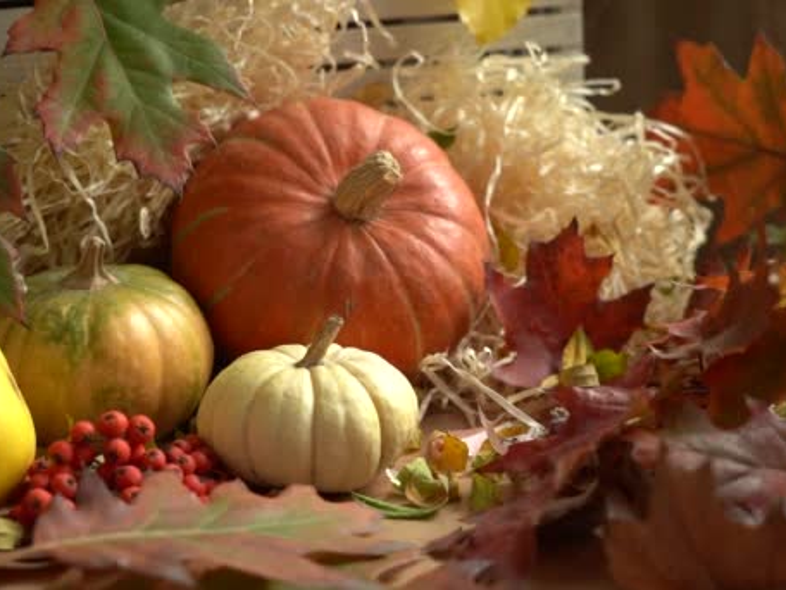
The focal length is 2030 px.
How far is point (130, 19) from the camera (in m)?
0.787
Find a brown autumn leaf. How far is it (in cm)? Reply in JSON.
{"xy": [748, 459], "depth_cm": 65.2}
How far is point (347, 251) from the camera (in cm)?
82.1
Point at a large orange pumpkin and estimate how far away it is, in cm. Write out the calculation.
Pixel: (331, 233)
Edges: (176, 209), (486, 257)
Size in pixels = sqrt((486 - 176)^2 + (257 - 209)^2) = 314 px
Actual size: about 12.9 cm
Depth = focal length * actual size / size in pixels = 2030 * 12.9 / 314 = 83.4 cm
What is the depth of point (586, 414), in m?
0.680
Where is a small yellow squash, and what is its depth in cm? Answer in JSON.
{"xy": [107, 345], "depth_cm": 76.4}
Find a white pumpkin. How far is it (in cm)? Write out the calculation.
Pixel: (309, 414)
Edges: (197, 418), (417, 411)
Size in pixels = sqrt((417 - 197)^2 + (418 - 411)^2) = 220 px
Actual size: about 7.9 cm
Depth = focal length * actual size / size in pixels = 2030 * 7.9 / 220 = 72.9 cm
